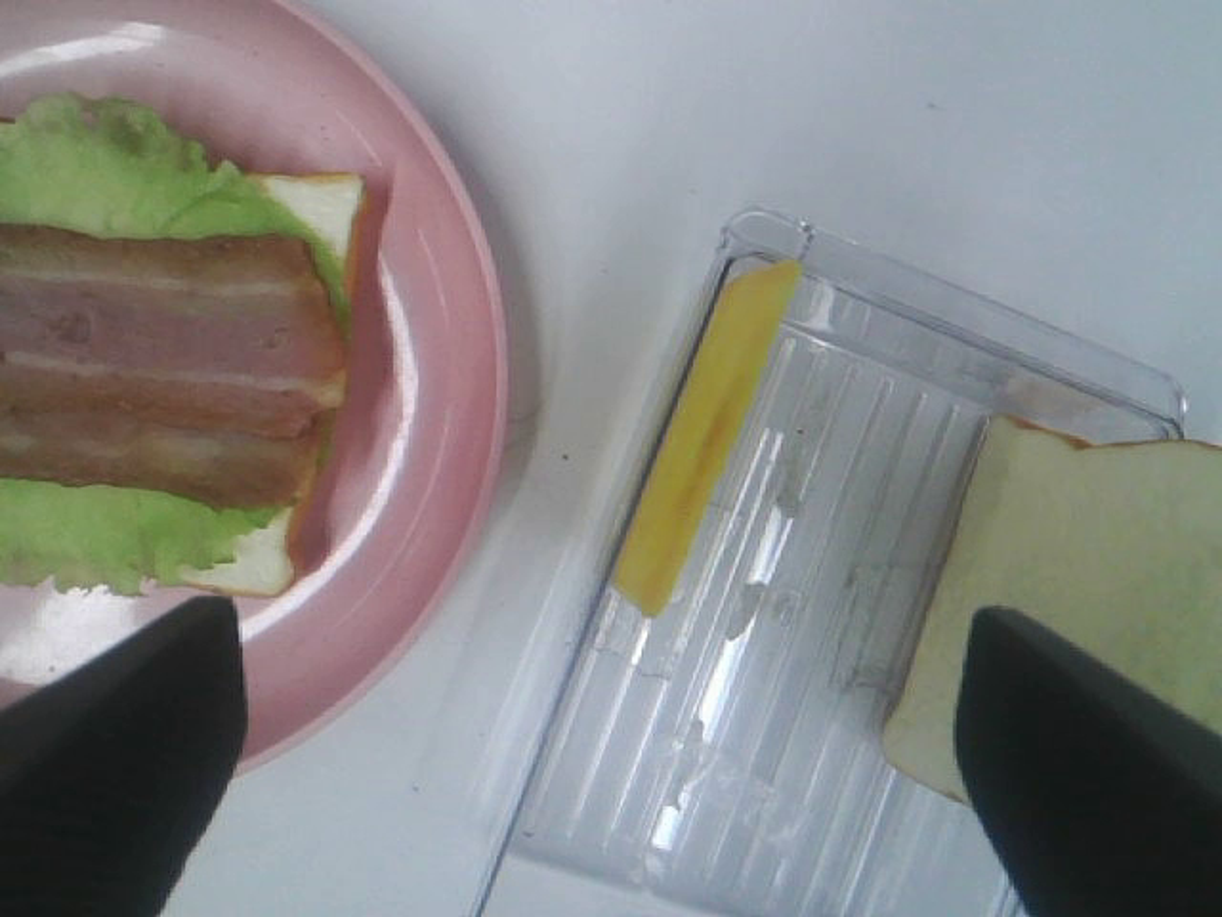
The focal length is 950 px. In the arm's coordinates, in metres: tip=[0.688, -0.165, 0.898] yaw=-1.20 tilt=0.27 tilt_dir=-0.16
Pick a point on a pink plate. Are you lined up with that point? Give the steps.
Pink plate: at (252, 77)
Spot straight below the gripper: (520, 460)
Gap right in the image ≈ -0.069 m
Gap up in the image ≈ 0.103 m
Image right, in the arm's axes = (cos(yaw), sin(yaw)) = (cos(-1.20), sin(-1.20)) = (0.362, -0.932)
Image up, in the arm's axes = (-sin(yaw), cos(yaw)) = (0.932, 0.362)
Move = gap right * image right + gap up * image up = -0.069 * (0.362, -0.932) + 0.103 * (0.932, 0.362) = (0.071, 0.102) m
Goal = tip + move = (0.688, -0.165) + (0.071, 0.102) = (0.759, -0.063) m
Distance to move = sqrt(0.071^2 + 0.102^2) = 0.124 m
Lined up (within 0.02 m)? 0.124 >= 0.02, so no
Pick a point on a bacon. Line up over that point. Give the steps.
Bacon: at (214, 333)
Spot straight below the gripper: (520, 460)
Gap right in the image ≈ -0.076 m
Gap up in the image ≈ 0.037 m
Image right, in the arm's axes = (cos(yaw), sin(yaw)) = (cos(-1.20), sin(-1.20)) = (0.362, -0.932)
Image up, in the arm's axes = (-sin(yaw), cos(yaw)) = (0.932, 0.362)
Move = gap right * image right + gap up * image up = -0.076 * (0.362, -0.932) + 0.037 * (0.932, 0.362) = (0.007, 0.084) m
Goal = tip + move = (0.688, -0.165) + (0.007, 0.084) = (0.695, -0.081) m
Distance to move = sqrt(0.007^2 + 0.084^2) = 0.084 m
Lined up before moving (within 0.02 m)? 0.084 >= 0.02, so no
